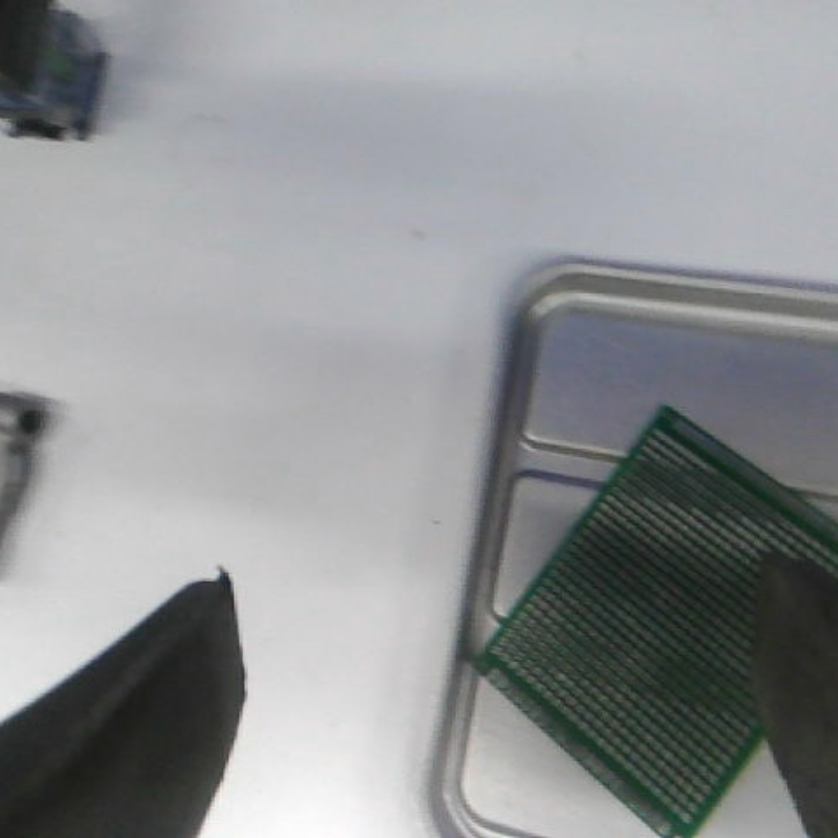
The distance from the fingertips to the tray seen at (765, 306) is 5.2 inches.
